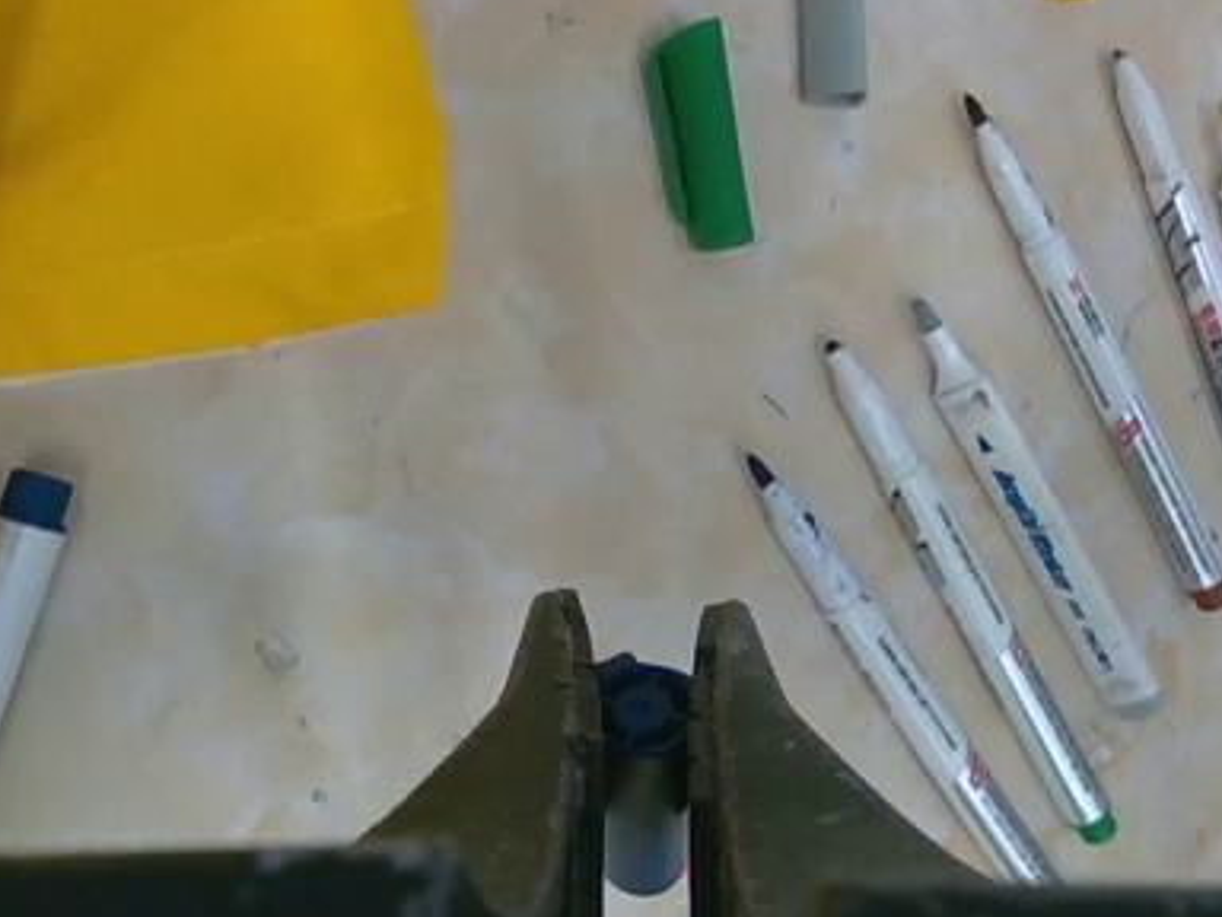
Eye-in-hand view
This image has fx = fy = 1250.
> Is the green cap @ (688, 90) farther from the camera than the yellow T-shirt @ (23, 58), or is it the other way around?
Of the two, the green cap @ (688, 90) and the yellow T-shirt @ (23, 58), the farther is the green cap.
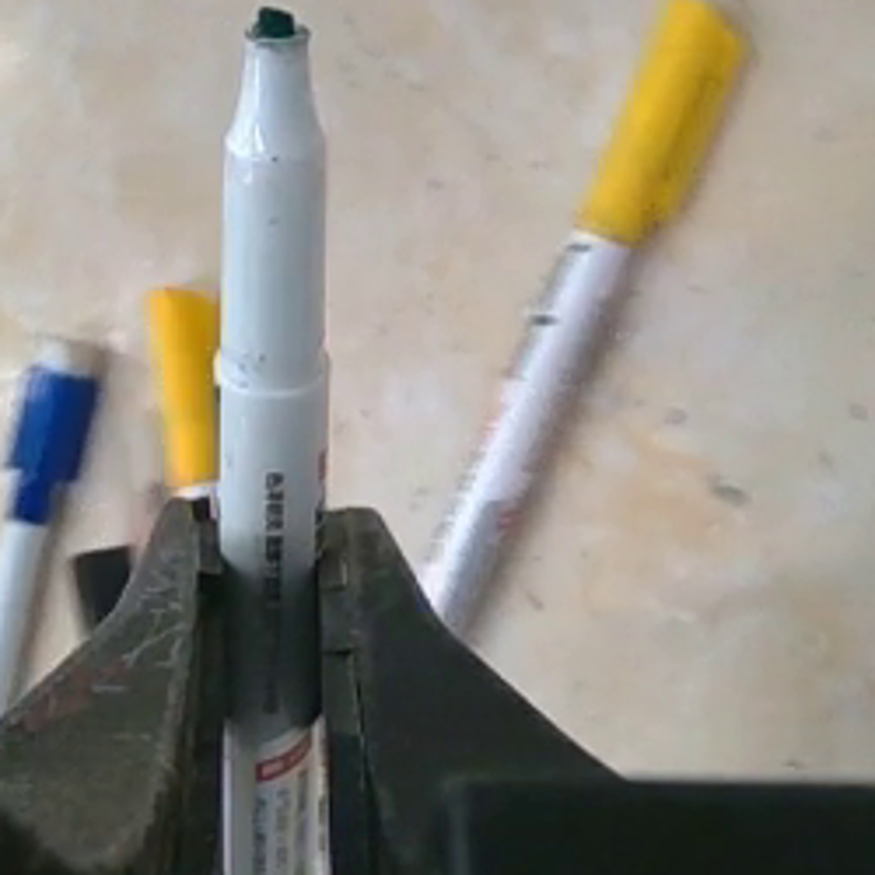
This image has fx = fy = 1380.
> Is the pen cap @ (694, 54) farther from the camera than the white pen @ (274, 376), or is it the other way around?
Of the two, the pen cap @ (694, 54) and the white pen @ (274, 376), the farther is the pen cap.
